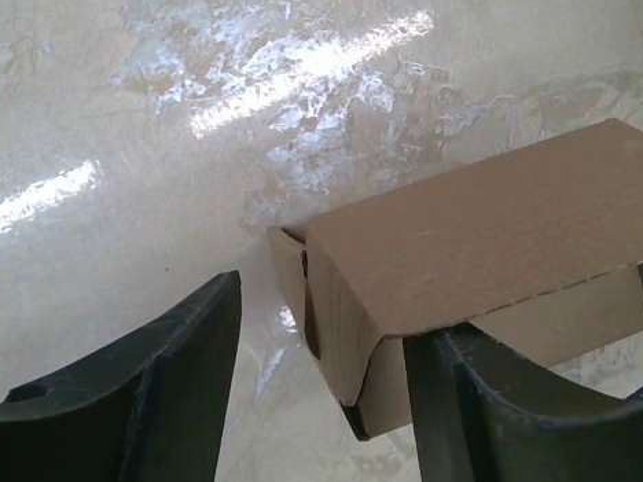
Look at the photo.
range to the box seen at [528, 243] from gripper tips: 0.056 m
